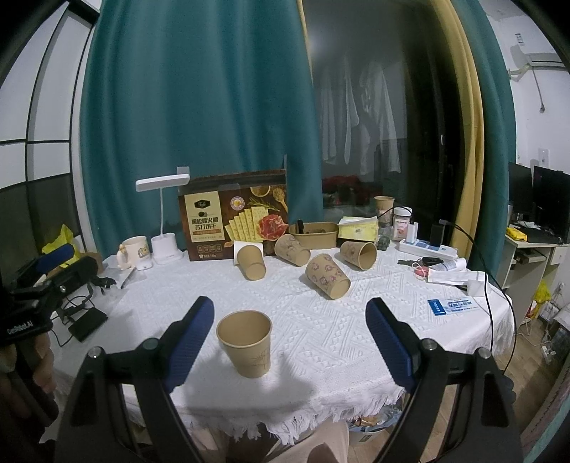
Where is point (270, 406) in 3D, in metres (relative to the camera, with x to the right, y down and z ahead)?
(-0.023, 0.218, 0.221)

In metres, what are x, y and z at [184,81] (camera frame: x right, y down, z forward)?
(-0.357, -0.540, 0.540)

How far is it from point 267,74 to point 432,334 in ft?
2.714

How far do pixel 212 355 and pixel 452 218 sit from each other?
3.838 feet

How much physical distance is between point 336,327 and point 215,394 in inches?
9.18

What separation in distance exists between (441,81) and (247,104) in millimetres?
1065

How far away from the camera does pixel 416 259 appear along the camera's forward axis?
0.561 m

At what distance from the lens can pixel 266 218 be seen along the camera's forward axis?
64.1 centimetres

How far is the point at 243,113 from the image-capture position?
64.3 centimetres

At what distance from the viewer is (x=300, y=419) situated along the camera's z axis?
0.232 meters

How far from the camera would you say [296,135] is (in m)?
0.639

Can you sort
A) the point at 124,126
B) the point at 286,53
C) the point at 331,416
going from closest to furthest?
1. the point at 331,416
2. the point at 286,53
3. the point at 124,126

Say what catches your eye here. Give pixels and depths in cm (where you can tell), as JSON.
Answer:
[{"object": "cracker box", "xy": [234, 217], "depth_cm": 63.0}, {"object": "blue card", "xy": [452, 306], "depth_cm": 34.5}, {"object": "upright cup", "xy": [245, 342]}]

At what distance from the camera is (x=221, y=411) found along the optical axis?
0.693 feet

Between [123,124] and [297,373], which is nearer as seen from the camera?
[297,373]

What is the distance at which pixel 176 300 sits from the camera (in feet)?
1.484

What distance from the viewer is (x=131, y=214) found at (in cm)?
69.4

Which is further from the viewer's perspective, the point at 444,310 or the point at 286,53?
the point at 286,53
